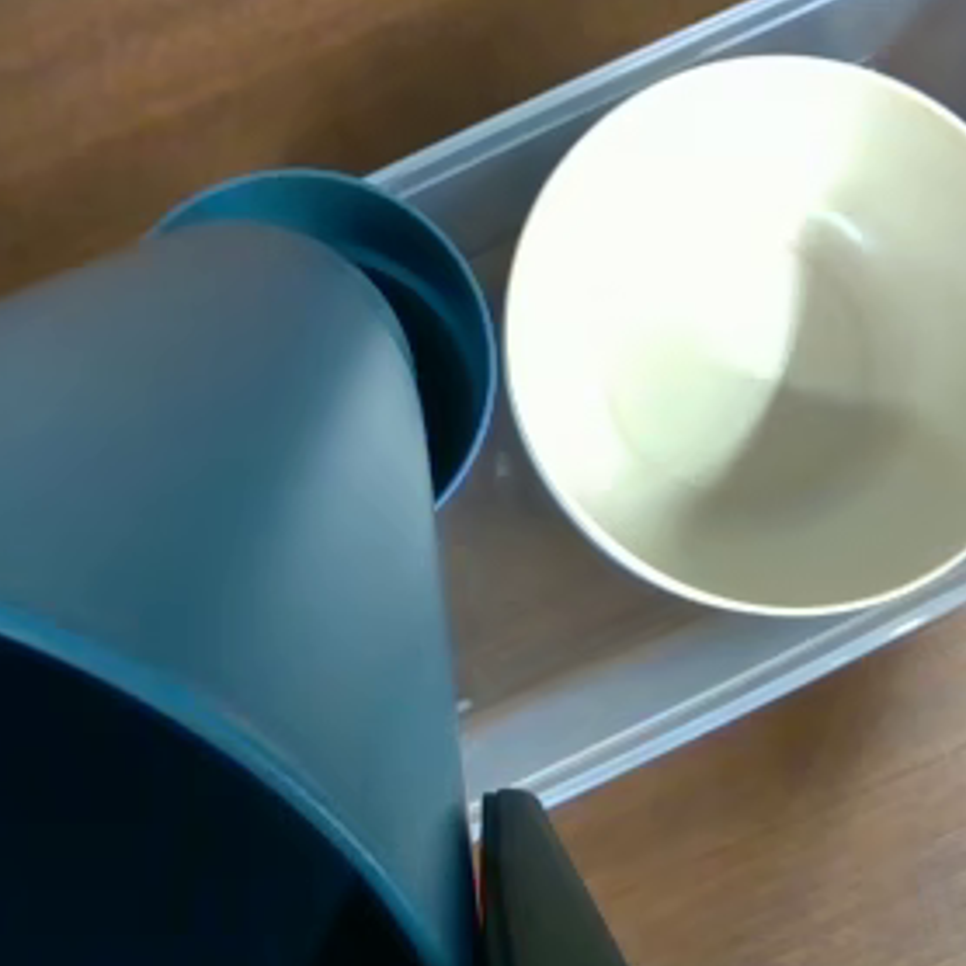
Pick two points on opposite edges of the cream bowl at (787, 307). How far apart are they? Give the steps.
Real size ~ 16.7 cm
Opposite edges: (785, 57), (785, 613)
Size in the image = 613 - 57 = 556 px
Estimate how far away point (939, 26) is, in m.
0.360
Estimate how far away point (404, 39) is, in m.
0.436
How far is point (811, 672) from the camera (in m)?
0.321
